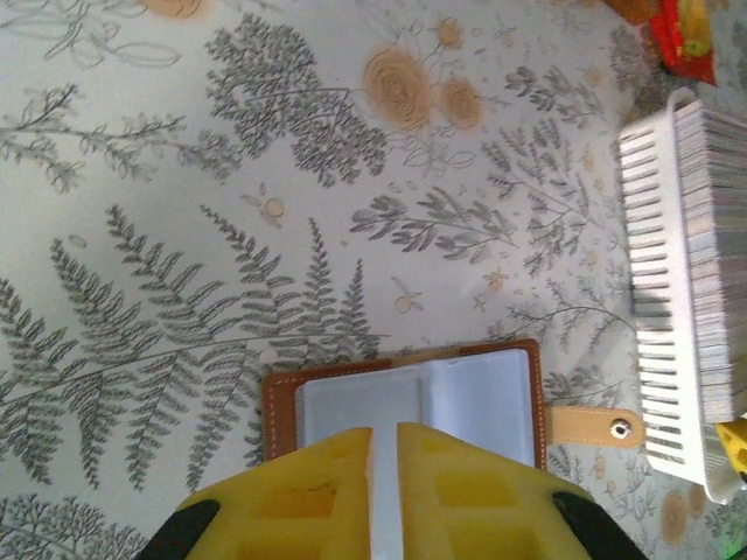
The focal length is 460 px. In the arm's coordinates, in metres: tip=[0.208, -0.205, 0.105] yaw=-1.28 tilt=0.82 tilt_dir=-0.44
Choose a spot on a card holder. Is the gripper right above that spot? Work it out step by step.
Card holder: at (467, 397)
Going straight down, the gripper lands at: (241, 400)
Gap right in the picture ~ 0.107 m
Gap up in the picture ~ -0.007 m
Picture right, in the arm's axes = (cos(yaw), sin(yaw)) = (cos(-1.28), sin(-1.28)) = (0.287, -0.958)
Picture up, in the arm's axes = (-sin(yaw), cos(yaw)) = (0.958, 0.287)
Move = gap right * picture right + gap up * picture up = 0.107 * (0.287, -0.958) + (-0.007) * (0.958, 0.287) = (0.024, -0.105) m
New position = tip + move = (0.208, -0.205) + (0.024, -0.105) = (0.232, -0.310) m
Distance to move = sqrt(0.024**2 + (-0.105)**2) = 0.108 m
Lined up (within 0.02 m)? 0.108 >= 0.02, so no
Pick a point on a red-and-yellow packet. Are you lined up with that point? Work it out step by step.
Red-and-yellow packet: at (683, 34)
Going straight down, the gripper lands at: (241, 400)
Gap right in the picture ~ 0.341 m
Gap up in the picture ~ 0.262 m
Picture right, in the arm's axes = (cos(yaw), sin(yaw)) = (cos(-1.28), sin(-1.28)) = (0.287, -0.958)
Picture up, in the arm's axes = (-sin(yaw), cos(yaw)) = (0.958, 0.287)
Move = gap right * picture right + gap up * picture up = 0.341 * (0.287, -0.958) + 0.262 * (0.958, 0.287) = (0.349, -0.251) m
New position = tip + move = (0.208, -0.205) + (0.349, -0.251) = (0.557, -0.456) m
Distance to move = sqrt(0.349**2 + (-0.251)**2) = 0.430 m
Lined up (within 0.02 m)? 0.430 >= 0.02, so no
